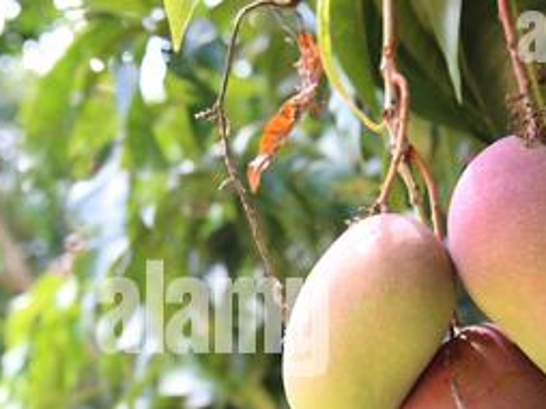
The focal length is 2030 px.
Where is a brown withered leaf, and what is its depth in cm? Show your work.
Pixel: (289, 108)
Edges: (252, 188), (317, 46)
Span in pixels = √((317 - 252)² + (188 - 46)²) = 156 px
True span ≈ 7.2 cm
Depth = focal length × true span / span in pixels = 2030 × 7.2 / 156 = 93.7 cm
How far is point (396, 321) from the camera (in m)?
0.829
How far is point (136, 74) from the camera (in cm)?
127.8
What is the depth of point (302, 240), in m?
1.390
